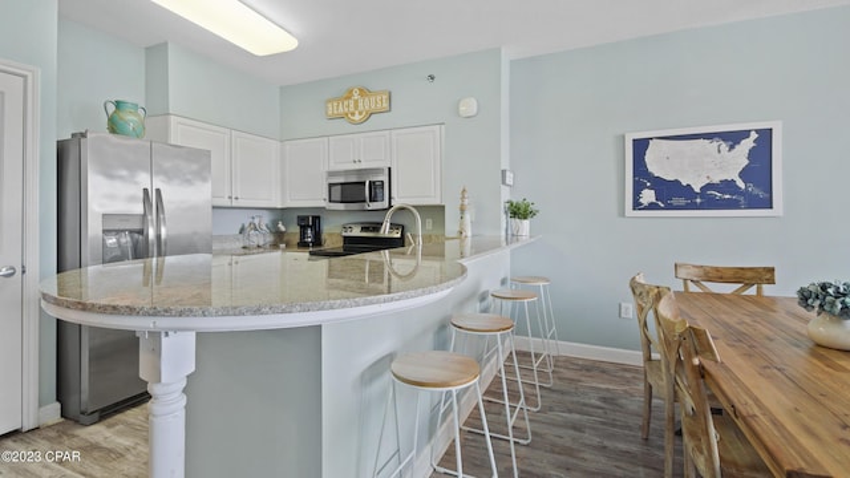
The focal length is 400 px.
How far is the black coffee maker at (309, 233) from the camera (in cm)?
439.5
